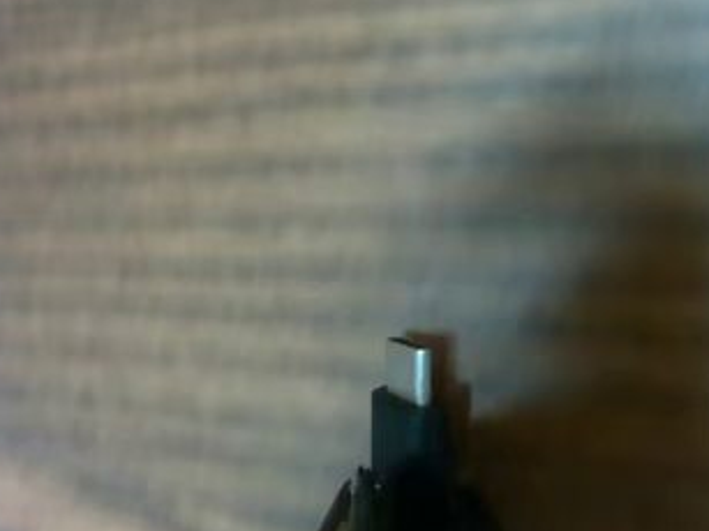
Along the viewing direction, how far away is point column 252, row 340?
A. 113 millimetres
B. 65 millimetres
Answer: A. 113 millimetres
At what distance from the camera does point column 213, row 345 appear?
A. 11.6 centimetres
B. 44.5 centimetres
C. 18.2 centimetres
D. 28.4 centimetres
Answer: A. 11.6 centimetres
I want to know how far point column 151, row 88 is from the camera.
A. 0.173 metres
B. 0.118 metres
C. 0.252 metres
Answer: B. 0.118 metres
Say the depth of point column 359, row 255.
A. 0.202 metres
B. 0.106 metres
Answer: B. 0.106 metres
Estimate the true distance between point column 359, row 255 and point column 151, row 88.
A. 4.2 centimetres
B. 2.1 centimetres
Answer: A. 4.2 centimetres
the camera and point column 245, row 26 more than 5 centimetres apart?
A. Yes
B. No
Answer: A. Yes
